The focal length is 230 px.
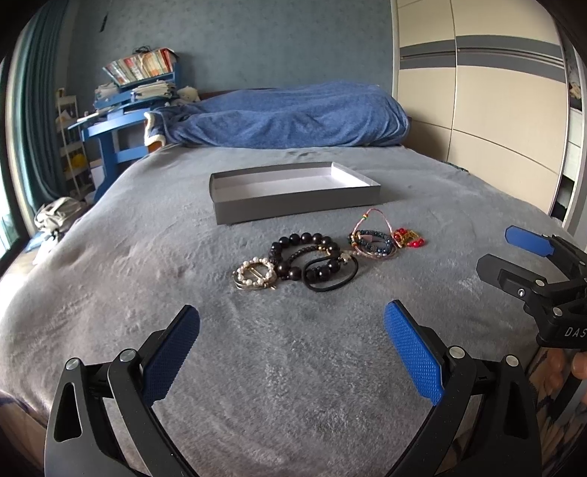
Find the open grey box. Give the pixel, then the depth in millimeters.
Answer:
(293, 206), 354 millimeters

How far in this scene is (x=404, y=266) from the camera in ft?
0.819

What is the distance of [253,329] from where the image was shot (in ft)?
0.588

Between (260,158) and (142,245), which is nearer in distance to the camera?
(142,245)

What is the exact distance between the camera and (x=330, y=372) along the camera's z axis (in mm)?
140

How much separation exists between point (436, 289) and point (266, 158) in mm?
654

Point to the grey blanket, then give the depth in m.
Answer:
(293, 387), 0.130 m

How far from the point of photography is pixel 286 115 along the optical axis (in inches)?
41.23

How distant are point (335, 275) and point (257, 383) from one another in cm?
14.2

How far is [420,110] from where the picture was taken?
1.520 meters

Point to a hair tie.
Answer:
[332,277]

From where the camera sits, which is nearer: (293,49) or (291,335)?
(291,335)

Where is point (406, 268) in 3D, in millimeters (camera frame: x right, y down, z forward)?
(134, 35, 248)

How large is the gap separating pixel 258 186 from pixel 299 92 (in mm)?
1050

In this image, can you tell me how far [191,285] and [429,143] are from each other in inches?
76.90

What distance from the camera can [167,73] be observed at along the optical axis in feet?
3.975

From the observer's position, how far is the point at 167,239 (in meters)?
0.302

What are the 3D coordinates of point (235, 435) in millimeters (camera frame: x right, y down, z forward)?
(-35, 118, 97)

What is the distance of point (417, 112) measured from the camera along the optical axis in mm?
1557
